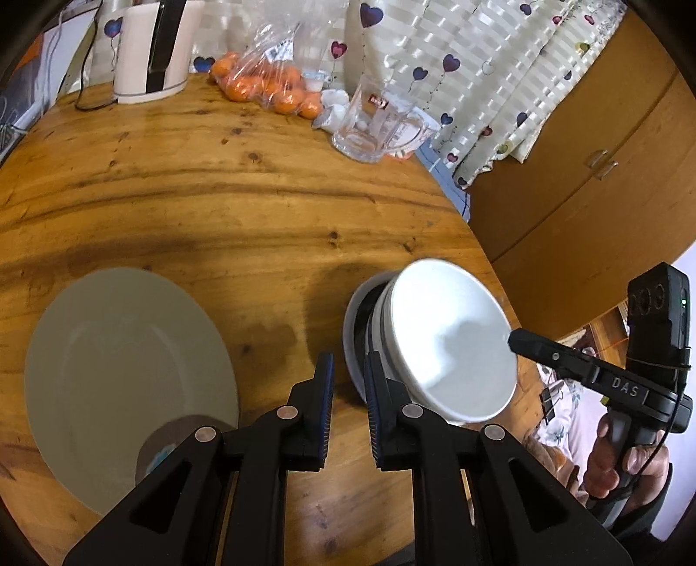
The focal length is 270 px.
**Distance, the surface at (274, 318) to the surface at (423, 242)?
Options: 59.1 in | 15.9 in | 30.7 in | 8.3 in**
8.3 in

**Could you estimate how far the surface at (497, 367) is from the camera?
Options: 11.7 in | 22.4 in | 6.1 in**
6.1 in

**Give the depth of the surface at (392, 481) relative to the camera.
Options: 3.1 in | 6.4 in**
6.4 in

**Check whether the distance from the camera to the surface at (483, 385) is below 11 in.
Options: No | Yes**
Yes

